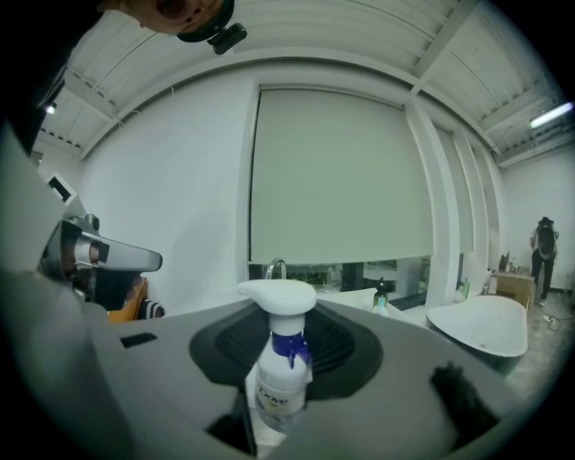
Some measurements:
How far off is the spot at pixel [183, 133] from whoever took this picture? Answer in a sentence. The camera is 70.3 cm from the spot at pixel [183, 133].
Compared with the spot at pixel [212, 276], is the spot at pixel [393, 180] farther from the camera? Yep.
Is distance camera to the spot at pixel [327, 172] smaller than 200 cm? Yep.
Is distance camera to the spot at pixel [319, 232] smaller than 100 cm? Yep.
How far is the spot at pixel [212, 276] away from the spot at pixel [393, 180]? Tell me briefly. Close to 140.0 cm.
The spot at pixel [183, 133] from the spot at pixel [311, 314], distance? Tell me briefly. Around 127.0 cm, point to point.
